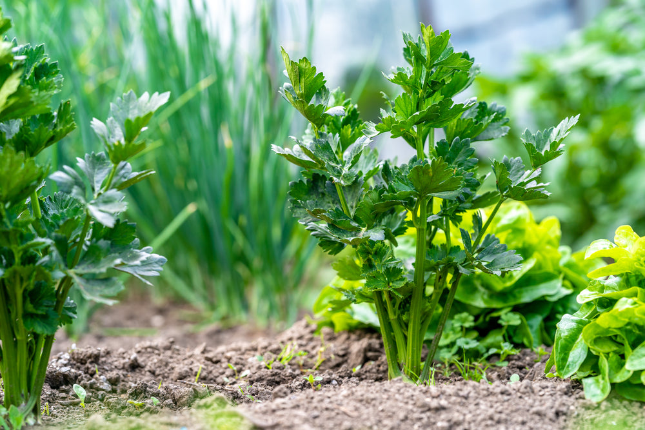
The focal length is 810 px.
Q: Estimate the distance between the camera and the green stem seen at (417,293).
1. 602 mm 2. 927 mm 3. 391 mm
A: 2.
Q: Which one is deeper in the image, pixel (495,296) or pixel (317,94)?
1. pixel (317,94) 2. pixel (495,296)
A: 2.
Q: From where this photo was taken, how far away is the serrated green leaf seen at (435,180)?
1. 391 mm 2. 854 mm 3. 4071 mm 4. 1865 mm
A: 2.
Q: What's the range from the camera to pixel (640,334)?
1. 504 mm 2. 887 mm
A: 2.
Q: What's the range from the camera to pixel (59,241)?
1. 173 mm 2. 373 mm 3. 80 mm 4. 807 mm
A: 4.
